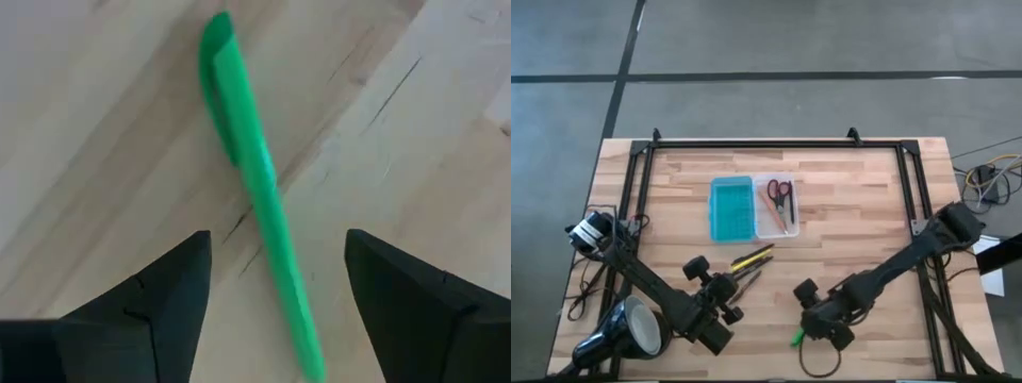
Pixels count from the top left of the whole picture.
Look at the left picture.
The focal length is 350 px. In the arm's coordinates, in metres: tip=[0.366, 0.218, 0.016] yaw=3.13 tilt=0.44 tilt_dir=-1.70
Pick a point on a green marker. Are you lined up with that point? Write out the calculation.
Green marker: at (255, 181)
Spot straight below the gripper: (279, 245)
Gap right in the picture ≈ -0.009 m
Gap up in the picture ≈ 0.023 m
Picture right, in the arm's axes = (cos(yaw), sin(yaw)) = (cos(3.13), sin(3.13)) = (-1.000, 0.012)
Picture up, in the arm's axes = (-sin(yaw), cos(yaw)) = (-0.012, -1.000)
Move = gap right × picture right + gap up × picture up = -0.009 × (-1.000, 0.012) + 0.023 × (-0.012, -1.000) = (0.009, -0.023) m
Target = tip + move = (0.366, 0.218) + (0.009, -0.023) = (0.375, 0.195) m
Distance to move = √(0.009² + (-0.023)²) = 0.025 m
Lined up (within 0.02 m)? 0.025 ≥ 0.02, so no
